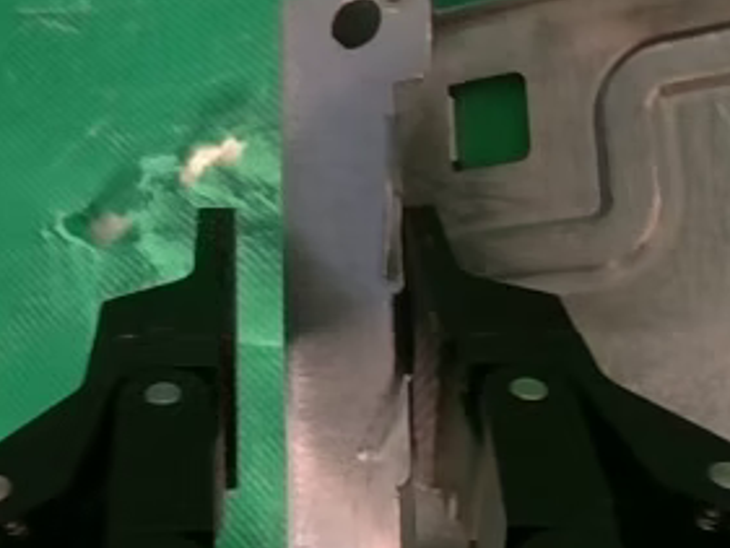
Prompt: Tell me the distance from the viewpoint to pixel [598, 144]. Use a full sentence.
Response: The distance from the camera to pixel [598, 144] is 17.7 centimetres.

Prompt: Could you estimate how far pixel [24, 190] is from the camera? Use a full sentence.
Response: From where the picture was taken, pixel [24, 190] is about 22.3 centimetres away.

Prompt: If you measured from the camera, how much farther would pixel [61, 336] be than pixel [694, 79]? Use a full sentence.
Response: From the viewpoint, pixel [61, 336] is farther than pixel [694, 79] by approximately 4.0 centimetres.

